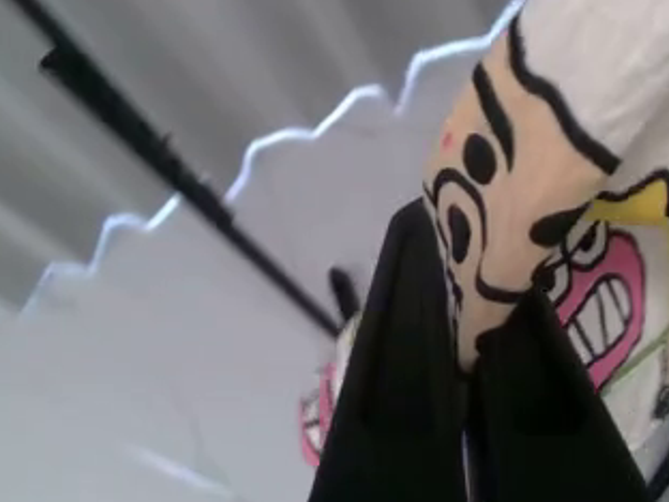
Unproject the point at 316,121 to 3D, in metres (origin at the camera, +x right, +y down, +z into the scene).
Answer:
(-0.040, -0.282, 1.524)

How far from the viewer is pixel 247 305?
53.20 inches

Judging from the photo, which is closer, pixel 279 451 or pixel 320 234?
pixel 279 451

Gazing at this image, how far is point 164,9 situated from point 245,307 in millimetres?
563

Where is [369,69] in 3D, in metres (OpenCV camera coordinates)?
(0.073, -0.376, 1.446)

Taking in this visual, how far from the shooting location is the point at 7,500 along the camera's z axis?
4.405 feet

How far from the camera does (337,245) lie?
1346mm

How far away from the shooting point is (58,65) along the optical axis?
631 millimetres

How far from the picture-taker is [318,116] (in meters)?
1.518

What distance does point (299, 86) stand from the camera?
4.752 ft

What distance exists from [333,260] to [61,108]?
1.907ft

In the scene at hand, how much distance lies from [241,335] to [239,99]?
48.4cm

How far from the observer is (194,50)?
4.350 ft

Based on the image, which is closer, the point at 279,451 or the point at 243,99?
the point at 279,451

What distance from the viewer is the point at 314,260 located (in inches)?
53.20

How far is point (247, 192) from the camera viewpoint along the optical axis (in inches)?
59.53

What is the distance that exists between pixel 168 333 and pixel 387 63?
0.704m

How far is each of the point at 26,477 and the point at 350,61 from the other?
3.349 feet

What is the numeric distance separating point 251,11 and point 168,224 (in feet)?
1.665

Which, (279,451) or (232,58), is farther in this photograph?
(232,58)

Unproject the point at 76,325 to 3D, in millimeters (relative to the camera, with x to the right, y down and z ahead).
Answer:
(-542, 156, 1505)
